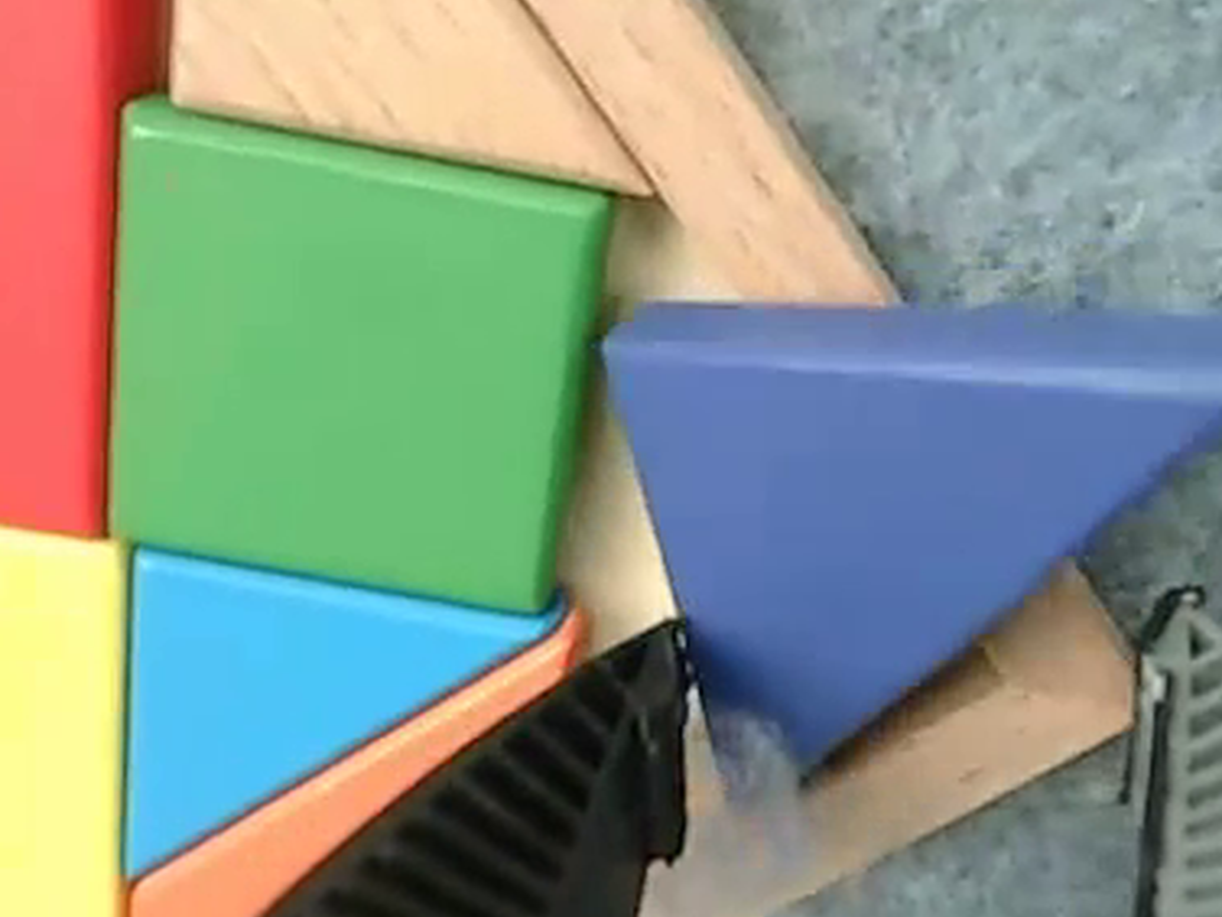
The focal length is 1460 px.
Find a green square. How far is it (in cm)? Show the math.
Position in the image: (355, 323)
Endpoints: (119, 318), (579, 399)
Size in pixels = sqrt((579 - 119)^2 + (399 - 318)^2) = 467 px
Real size ≈ 3.5 cm
Depth = focal length * real size / size in pixels = 1460 * 3.5 / 467 = 10.9 cm
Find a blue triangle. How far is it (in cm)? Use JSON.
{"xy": [869, 476], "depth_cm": 10.6}
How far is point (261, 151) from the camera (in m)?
0.10
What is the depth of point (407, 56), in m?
0.10
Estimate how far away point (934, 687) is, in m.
0.12
